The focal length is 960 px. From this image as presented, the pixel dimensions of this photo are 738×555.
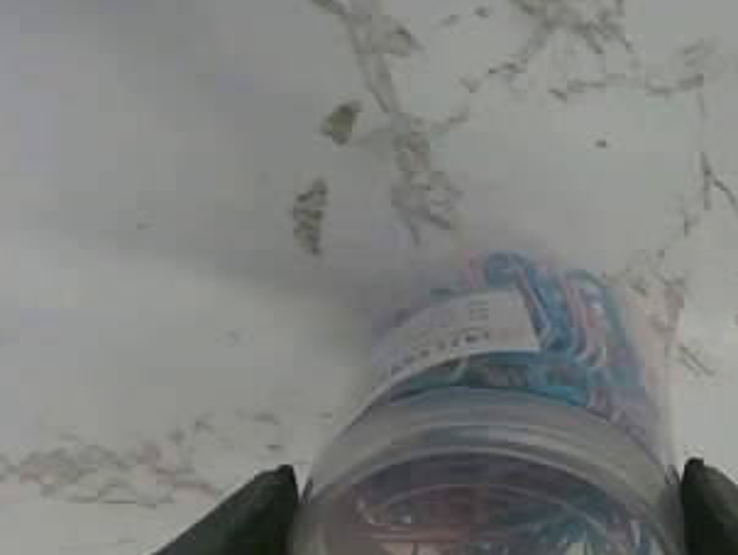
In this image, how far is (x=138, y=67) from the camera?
185 millimetres

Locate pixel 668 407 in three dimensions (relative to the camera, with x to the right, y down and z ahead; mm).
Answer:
(58, 25, 179)

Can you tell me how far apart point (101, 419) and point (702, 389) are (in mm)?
136

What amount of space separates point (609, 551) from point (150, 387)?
12.5 centimetres

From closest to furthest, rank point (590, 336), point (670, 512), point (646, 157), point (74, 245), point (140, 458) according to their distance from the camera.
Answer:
1. point (670, 512)
2. point (590, 336)
3. point (646, 157)
4. point (74, 245)
5. point (140, 458)

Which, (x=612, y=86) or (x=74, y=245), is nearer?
(x=612, y=86)

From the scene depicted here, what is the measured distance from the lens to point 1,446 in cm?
23.9

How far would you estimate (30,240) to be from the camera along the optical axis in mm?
208

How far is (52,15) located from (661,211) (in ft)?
0.38

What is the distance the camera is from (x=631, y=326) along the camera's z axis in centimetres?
18.7

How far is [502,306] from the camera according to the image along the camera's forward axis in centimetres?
15.5

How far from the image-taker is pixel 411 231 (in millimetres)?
190

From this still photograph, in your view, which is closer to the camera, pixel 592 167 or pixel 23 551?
pixel 592 167

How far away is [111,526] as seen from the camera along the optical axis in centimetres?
24.6

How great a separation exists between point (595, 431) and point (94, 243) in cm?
11.8

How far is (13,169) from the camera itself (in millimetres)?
201

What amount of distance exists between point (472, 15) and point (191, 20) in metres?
0.05

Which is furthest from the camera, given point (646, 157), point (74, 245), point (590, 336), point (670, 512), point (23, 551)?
point (23, 551)

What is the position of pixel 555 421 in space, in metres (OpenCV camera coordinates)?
(0.026, 0.020, 0.130)

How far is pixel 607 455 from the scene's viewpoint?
12.7 cm

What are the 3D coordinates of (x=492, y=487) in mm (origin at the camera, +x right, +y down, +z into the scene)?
(17, 29, 129)

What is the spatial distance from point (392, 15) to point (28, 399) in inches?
4.92

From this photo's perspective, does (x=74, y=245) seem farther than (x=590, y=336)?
Yes
